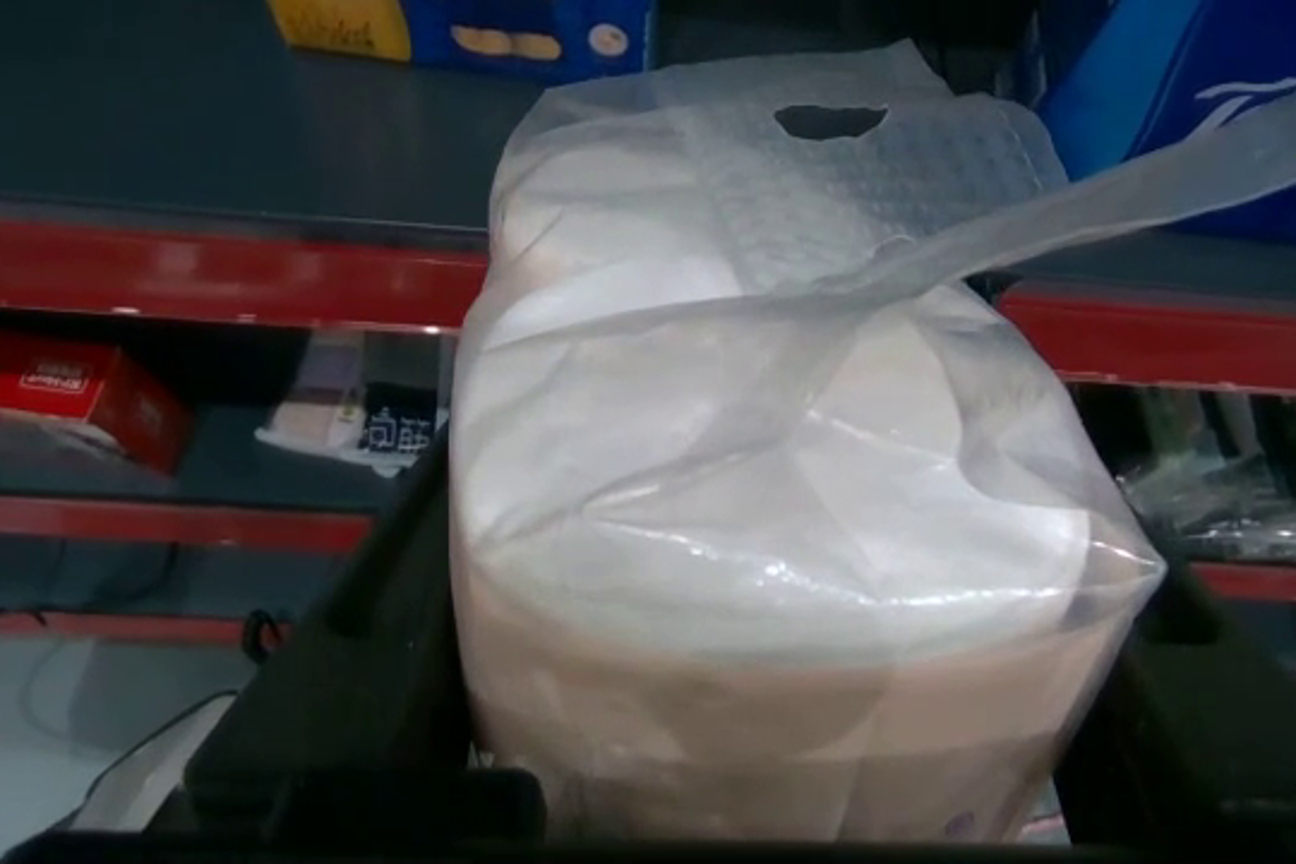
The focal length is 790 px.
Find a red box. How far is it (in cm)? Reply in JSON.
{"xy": [68, 387], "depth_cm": 59.6}
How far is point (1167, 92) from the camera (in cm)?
27.1
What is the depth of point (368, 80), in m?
0.349
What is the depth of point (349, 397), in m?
0.699
